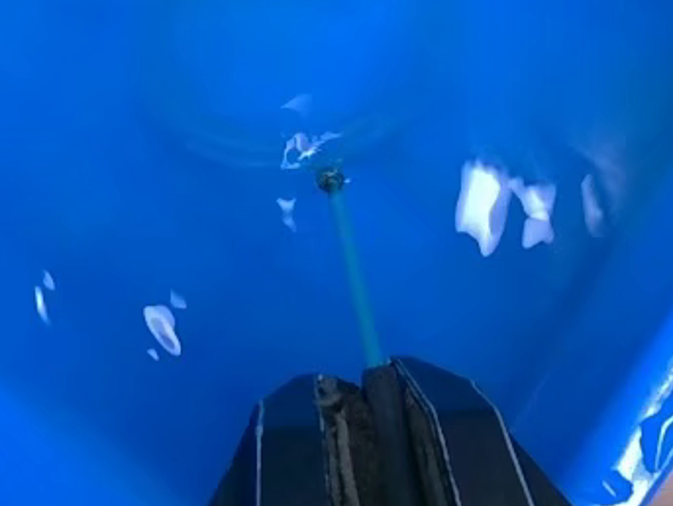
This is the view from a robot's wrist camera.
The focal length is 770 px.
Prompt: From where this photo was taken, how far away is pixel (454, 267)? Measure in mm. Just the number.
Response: 145

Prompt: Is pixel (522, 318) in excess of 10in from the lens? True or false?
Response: false

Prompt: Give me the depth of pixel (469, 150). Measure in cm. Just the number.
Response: 14.9

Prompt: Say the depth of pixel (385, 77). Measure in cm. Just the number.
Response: 15.9

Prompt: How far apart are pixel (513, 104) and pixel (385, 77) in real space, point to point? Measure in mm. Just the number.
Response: 26

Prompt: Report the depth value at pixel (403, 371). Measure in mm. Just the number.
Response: 82

